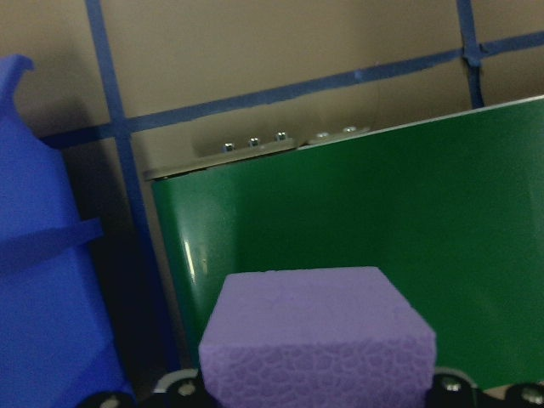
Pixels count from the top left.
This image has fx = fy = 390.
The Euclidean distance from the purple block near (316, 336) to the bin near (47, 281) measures 17cm.
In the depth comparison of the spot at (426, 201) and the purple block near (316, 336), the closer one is the purple block near (316, 336).
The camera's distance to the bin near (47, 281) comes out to 21cm.
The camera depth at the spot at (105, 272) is 28cm.
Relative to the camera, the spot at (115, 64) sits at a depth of 27cm.
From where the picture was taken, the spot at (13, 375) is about 17cm away.
